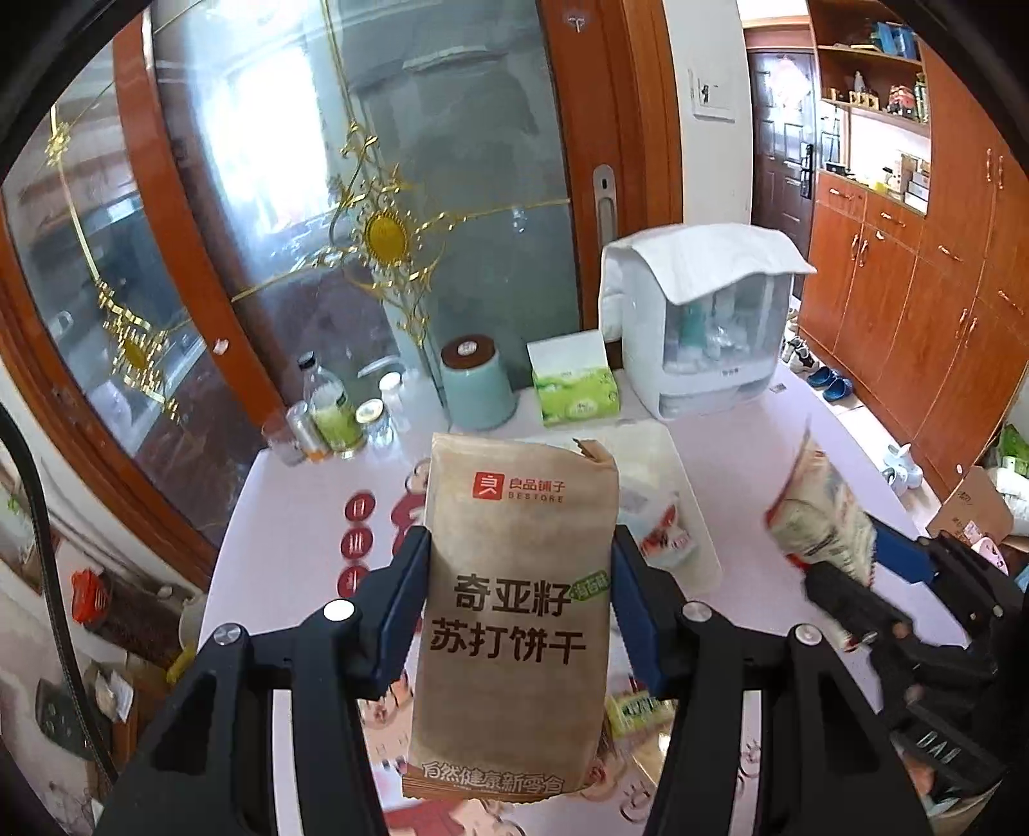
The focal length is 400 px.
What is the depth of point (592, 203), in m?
0.54
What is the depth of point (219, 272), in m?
0.50
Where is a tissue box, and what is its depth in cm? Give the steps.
Location: (574, 390)
Opposite edges: (534, 387), (610, 372)
Size in the image = √((610 − 534)² + (387 − 372)²) = 77 px
Actual size ≈ 12.7 cm
Depth = focal length × actual size ÷ size in the image = 400 × 12.7 ÷ 77 = 66.0 cm
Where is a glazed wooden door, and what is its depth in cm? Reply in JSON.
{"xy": [361, 193], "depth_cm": 47.8}
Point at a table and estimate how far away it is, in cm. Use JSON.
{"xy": [746, 463], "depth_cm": 52.8}
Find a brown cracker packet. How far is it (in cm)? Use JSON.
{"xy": [515, 618], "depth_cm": 10.5}
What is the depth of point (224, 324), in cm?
54.2
